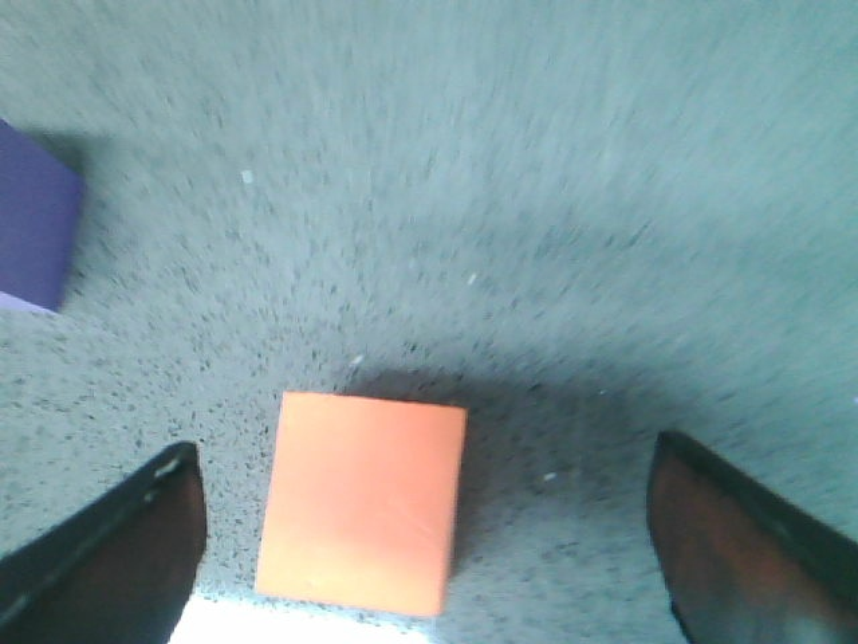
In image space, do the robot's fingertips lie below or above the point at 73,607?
Above.

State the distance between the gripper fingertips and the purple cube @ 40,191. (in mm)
222 mm.

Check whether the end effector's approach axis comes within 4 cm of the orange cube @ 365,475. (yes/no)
No.

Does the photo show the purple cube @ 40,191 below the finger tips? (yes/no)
No.

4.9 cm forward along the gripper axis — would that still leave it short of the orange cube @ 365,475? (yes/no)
Yes.

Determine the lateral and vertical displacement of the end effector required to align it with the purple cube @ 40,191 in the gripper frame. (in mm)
153 mm left, then 22 mm up.

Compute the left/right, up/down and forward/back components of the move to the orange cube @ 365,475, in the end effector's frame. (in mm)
22 mm left, then 50 mm down, then 75 mm forward.

